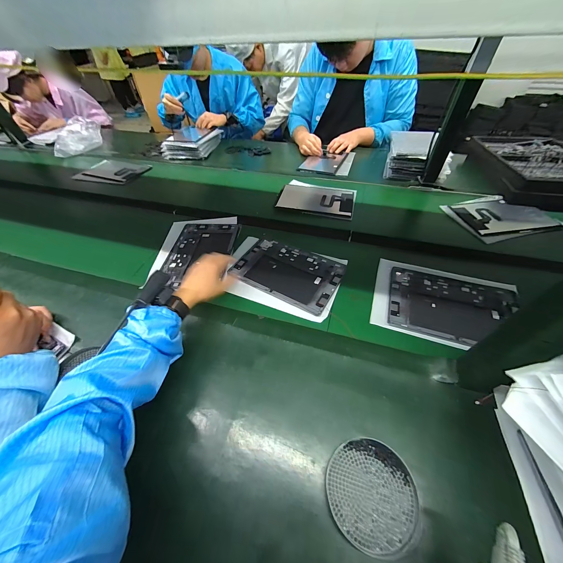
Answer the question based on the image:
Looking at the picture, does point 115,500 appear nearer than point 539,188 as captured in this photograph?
Yes

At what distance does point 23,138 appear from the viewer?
1.23 m

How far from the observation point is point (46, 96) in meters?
1.45

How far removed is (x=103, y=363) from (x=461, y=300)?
659mm

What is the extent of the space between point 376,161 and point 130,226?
5.999 ft

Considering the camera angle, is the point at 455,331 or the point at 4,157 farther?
the point at 4,157

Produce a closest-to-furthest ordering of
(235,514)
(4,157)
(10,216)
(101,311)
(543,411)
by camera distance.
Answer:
(543,411), (235,514), (101,311), (4,157), (10,216)

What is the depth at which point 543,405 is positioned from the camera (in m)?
0.26

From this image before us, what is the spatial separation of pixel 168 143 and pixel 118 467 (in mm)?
1221

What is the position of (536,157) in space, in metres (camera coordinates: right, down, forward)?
(0.887, -0.432, 0.827)

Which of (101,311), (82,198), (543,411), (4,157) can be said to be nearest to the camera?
(543,411)

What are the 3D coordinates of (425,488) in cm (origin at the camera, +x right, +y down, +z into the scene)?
(19.0, 27.2, 31.4)

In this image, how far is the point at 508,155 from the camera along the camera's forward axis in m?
0.86

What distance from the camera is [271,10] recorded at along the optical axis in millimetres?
173

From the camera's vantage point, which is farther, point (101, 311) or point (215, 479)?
point (101, 311)

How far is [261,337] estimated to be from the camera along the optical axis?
0.47m

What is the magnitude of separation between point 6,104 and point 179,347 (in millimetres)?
2254

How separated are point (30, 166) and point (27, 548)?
5.762 ft

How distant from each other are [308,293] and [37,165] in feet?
5.41

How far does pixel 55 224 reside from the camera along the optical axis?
1502 mm

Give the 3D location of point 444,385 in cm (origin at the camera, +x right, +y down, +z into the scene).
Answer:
(26.4, 16.8, 38.5)

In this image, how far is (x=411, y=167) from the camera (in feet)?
2.80

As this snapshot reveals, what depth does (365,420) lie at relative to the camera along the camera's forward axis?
37.5 cm
